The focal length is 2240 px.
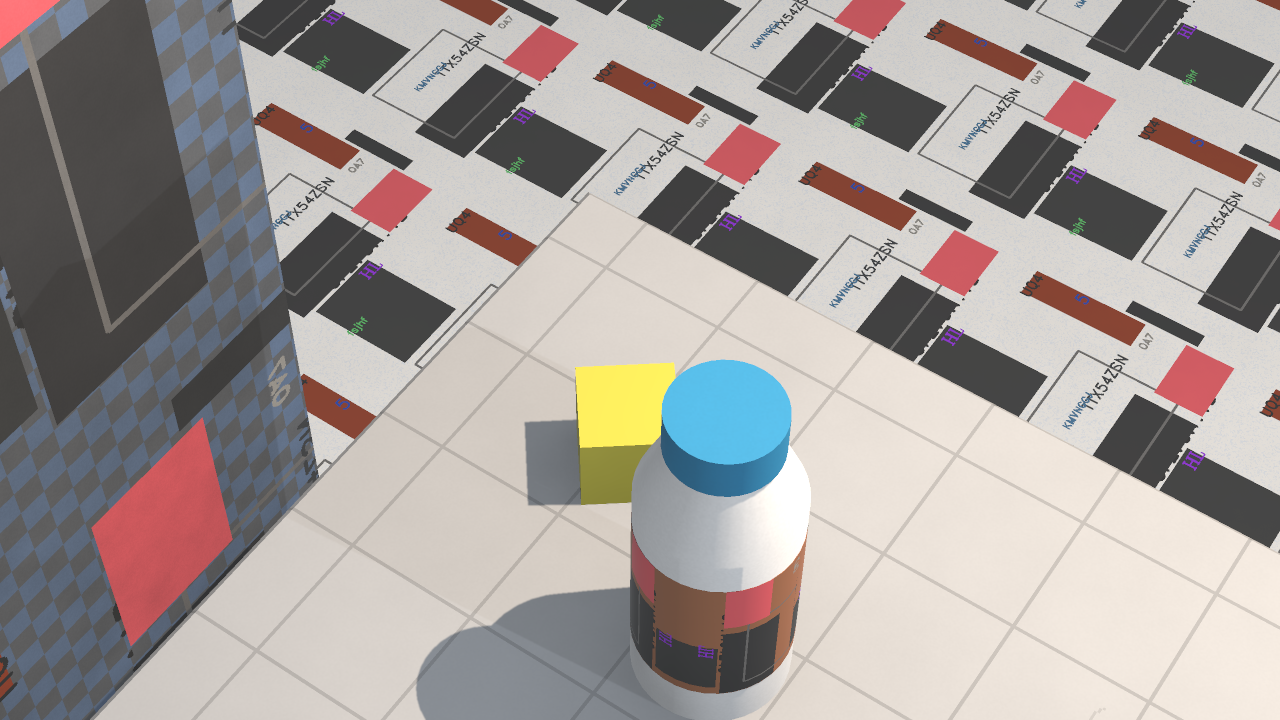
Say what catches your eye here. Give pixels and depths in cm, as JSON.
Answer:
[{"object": "bottle", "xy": [717, 544], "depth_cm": 52.5}]

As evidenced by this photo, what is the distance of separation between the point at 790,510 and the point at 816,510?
0.327ft

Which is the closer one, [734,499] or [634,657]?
[734,499]

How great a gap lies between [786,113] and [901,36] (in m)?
0.148

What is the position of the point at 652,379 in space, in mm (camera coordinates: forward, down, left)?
(622, 5, -3)

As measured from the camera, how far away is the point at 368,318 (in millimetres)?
1852

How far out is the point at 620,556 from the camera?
24.37 inches

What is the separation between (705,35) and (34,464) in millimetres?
1331

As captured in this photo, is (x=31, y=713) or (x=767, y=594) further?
(x=31, y=713)

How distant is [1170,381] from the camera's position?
1.820 metres

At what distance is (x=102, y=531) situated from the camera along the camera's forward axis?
0.863m

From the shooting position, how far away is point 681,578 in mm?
537

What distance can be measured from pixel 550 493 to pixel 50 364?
23.6cm

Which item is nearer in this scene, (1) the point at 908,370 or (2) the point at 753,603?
(2) the point at 753,603

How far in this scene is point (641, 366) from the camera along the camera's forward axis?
2.050ft

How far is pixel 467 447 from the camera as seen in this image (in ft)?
2.104

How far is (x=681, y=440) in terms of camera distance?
0.511 metres

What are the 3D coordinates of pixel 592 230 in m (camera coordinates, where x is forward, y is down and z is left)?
(0.692, -0.040, 0.015)
